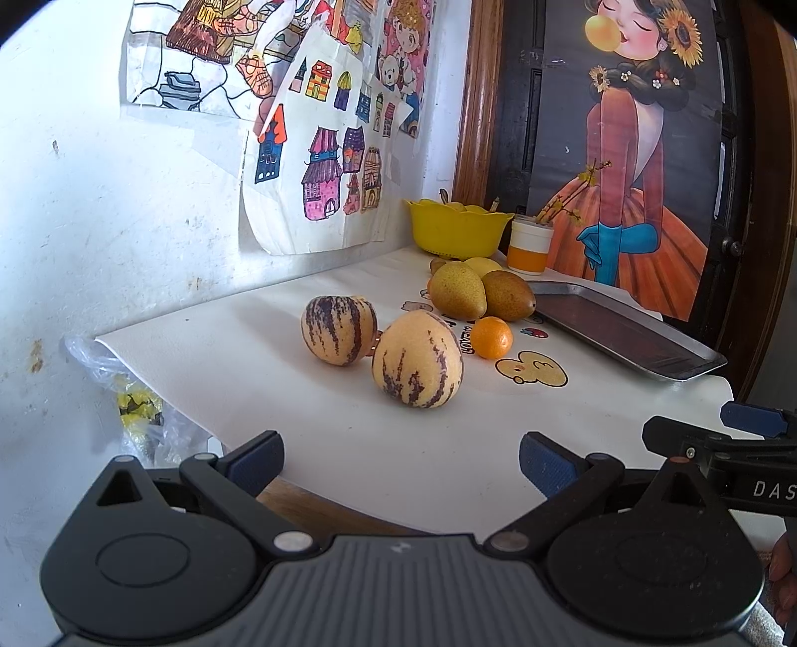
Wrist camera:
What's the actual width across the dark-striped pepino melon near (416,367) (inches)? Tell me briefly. 2.0 in
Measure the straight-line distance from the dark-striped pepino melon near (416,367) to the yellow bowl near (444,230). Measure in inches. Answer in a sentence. It's about 19.1 in.
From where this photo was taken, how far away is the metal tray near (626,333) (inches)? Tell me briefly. Maybe 15.5 in.
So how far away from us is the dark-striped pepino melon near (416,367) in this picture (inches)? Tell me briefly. Roughly 7.6 in from the viewpoint.
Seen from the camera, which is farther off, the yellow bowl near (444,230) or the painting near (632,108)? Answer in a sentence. The painting is further away.
